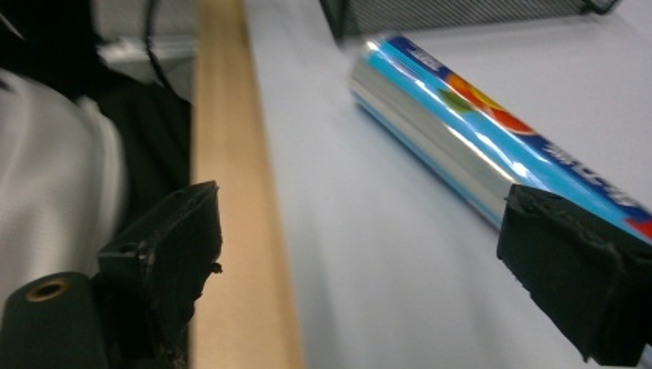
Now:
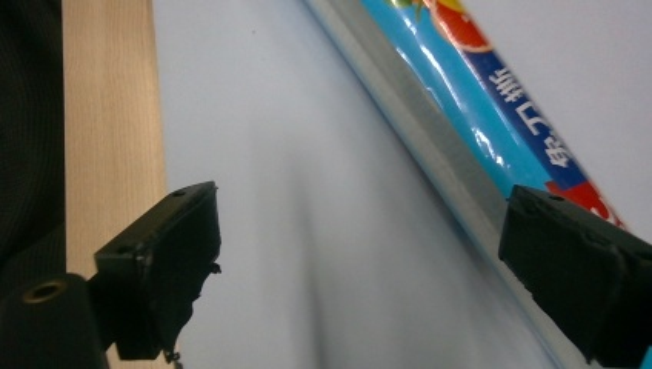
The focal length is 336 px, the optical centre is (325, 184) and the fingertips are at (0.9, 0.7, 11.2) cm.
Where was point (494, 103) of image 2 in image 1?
[551, 165]
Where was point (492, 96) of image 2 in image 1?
[546, 159]
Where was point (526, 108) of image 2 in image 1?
[582, 168]
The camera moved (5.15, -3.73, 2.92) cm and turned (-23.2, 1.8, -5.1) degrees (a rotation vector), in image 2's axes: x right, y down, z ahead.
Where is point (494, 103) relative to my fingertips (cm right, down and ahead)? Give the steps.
Match in image 1: (551, 165)
Lens distortion: small
With the camera's turn undone = (551, 165) rotated by (23.2, -1.8, 5.1) degrees = (564, 42)
Shift in x = 564 - 494 = 70 px
Pixels from centre = 564 - 325 = 239 px
Depth = (focal length · move right - pixels from centre · move ahead) / shift = (336 · 5.15 - 239 · 2.92) / 70 = (1730.4 - 697.88) / 70 = 1032.52 / 70 = 14.8 cm
Right of the camera = (x - centre x) · depth / focal length = (494 - 325) · 14.8 / 336 = 7.4 cm
Down from the camera = (y - centre y) · depth / focal length = (103 - 184) · 14.8 / 336 = -3.6 cm
Offset = (right, down, depth) - fingertips = (7.4, -3.6, 14.8) - (0.9, 0.7, 11.2) = (6.5, -4.3, 3.6) cm
Would the fingertips close on that exact spot? no
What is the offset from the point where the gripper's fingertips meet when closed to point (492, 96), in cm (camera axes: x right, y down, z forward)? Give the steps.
Match in image 1: (546, 159)
Lens distortion: small
With the camera's turn undone = (546, 159) rotated by (23.2, -1.8, 5.1) degrees = (562, 34)
Shift in x = 562 - 492 = 70 px
Pixels from centre = 562 - 325 = 237 px
Depth = (focal length · move right - pixels from centre · move ahead) / shift = (336 · 5.15 - 237 · 2.92) / 70 = (1730.4 - 692.04) / 70 = 1038.36 / 70 = 14.8 cm
Right of the camera = (x - centre x) · depth / focal length = (492 - 325) · 14.8 / 336 = 7.4 cm
Down from the camera = (y - centre y) · depth / focal length = (96 - 184) · 14.8 / 336 = -3.9 cm
Offset = (right, down, depth) - fingertips = (7.4, -3.9, 14.8) - (0.9, 0.7, 11.2) = (6.5, -4.6, 3.6) cm
Would the fingertips close on that exact spot? no
